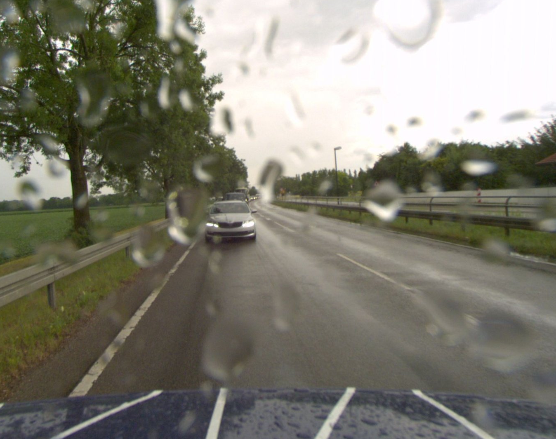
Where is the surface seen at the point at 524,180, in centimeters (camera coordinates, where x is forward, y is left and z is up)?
(3207, -1865, 310)

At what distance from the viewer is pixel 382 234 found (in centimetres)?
1568

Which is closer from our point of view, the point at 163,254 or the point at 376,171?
the point at 163,254

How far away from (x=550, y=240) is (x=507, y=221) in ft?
3.38

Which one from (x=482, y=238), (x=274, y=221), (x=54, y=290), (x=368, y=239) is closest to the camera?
(x=54, y=290)

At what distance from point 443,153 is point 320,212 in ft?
66.3

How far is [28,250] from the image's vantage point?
20.2 meters

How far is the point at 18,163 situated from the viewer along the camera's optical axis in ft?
51.4

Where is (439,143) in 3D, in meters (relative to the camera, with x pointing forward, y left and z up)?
(47.00, -18.47, 9.06)

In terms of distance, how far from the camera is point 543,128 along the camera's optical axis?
109ft

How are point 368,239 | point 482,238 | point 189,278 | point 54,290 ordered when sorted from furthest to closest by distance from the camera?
1. point 368,239
2. point 482,238
3. point 189,278
4. point 54,290

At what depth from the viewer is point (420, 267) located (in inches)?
344

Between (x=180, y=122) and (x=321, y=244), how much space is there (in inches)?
390

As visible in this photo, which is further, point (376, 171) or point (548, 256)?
point (376, 171)

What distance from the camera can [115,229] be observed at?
119ft

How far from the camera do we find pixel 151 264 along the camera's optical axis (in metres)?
8.86

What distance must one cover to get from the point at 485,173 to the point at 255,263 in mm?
27968

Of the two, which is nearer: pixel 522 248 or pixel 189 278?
pixel 189 278

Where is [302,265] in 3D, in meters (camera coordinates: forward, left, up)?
(9.05, -0.49, -1.07)

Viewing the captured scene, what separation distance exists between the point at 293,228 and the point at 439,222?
663 cm

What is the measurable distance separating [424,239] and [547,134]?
2566cm

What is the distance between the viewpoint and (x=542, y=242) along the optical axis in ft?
36.1

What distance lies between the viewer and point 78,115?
10775mm
